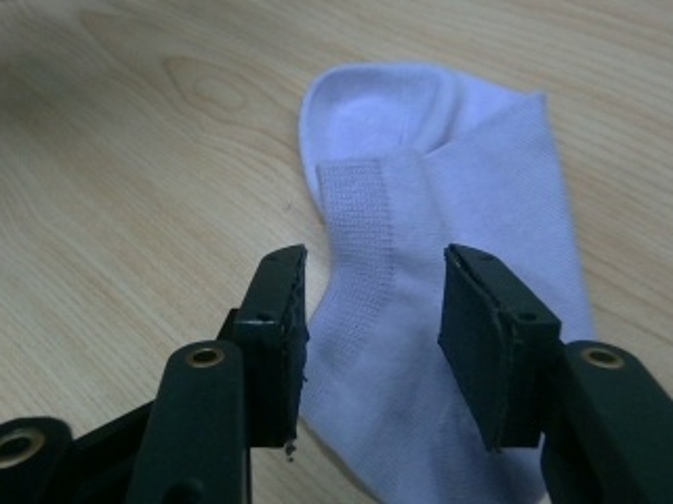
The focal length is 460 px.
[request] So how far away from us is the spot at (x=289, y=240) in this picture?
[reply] 14.1 cm
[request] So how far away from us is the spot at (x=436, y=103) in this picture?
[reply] 15.5 cm
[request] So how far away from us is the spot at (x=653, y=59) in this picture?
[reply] 16.5 cm
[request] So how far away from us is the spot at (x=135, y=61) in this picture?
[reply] 18.4 cm
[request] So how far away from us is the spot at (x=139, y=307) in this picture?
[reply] 13.4 cm
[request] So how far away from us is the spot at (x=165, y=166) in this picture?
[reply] 15.8 cm
